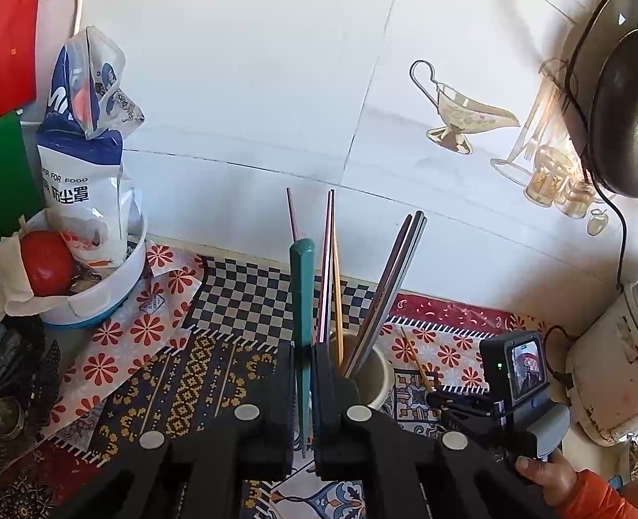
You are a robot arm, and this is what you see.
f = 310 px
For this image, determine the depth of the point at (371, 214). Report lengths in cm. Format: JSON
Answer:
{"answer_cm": 35.7}
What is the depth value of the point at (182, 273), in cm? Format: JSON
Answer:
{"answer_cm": 34.2}
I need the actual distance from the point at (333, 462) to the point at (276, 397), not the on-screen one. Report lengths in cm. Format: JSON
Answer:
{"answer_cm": 2.9}
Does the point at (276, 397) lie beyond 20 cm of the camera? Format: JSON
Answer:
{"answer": false}
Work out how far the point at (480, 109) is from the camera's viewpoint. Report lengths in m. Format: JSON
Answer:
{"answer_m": 0.260}
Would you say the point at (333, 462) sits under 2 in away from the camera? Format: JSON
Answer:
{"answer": false}
